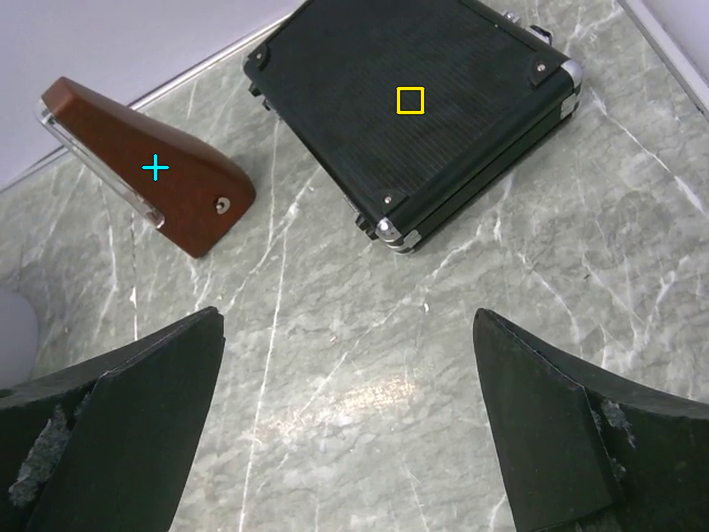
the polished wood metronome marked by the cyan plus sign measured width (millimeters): 81
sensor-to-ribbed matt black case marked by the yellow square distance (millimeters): 382
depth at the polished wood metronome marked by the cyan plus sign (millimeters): 406
